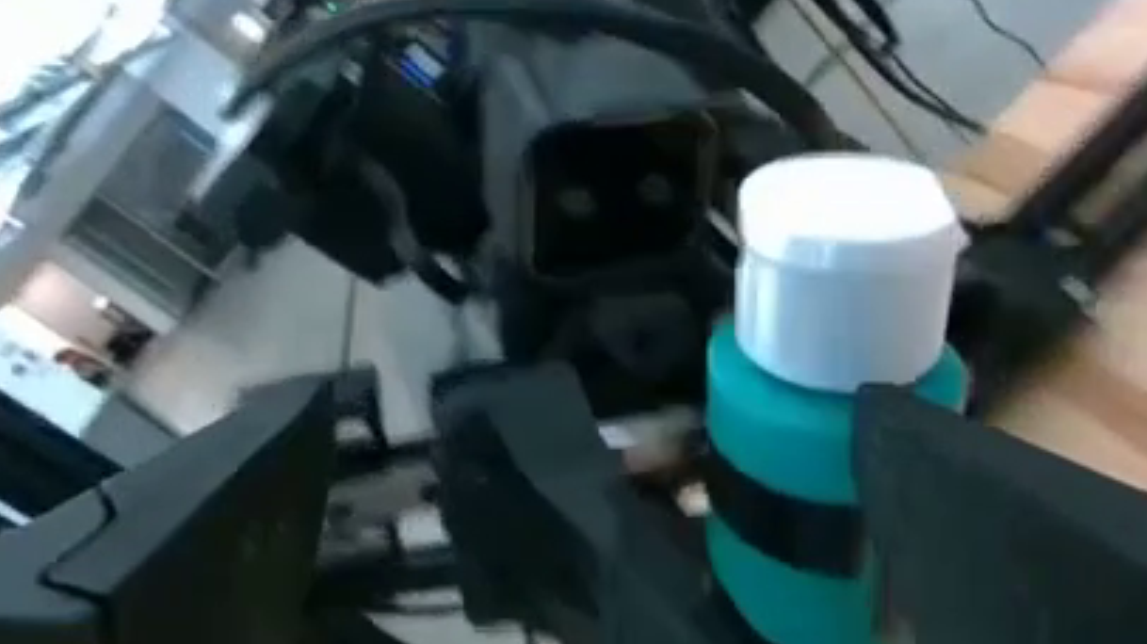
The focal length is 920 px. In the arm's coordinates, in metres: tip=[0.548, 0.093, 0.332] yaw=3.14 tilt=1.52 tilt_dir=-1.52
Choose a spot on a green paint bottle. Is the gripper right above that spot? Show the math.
Green paint bottle: at (826, 458)
Spot straight below the gripper: (831, 593)
Offset right in the picture ≈ 0.012 m
Offset up in the picture ≈ 0.006 m
Picture right, in the arm's axes = (cos(yaw), sin(yaw)) = (cos(3.14), sin(3.14)) = (-1.000, 0.002)
Picture up, in the arm's axes = (-sin(yaw), cos(yaw)) = (-0.002, -1.000)
Move = offset right × picture right + offset up × picture up = 0.012 × (-1.000, 0.002) + 0.006 × (-0.002, -1.000) = (-0.012, -0.006) m
New position = tip + move = (0.548, 0.093) + (-0.012, -0.006) = (0.536, 0.087) m
Length of the move = √((-0.012)² + (-0.006)²) = 0.013 m
Lined up (within 0.02 m)? 0.013 < 0.02, so yes
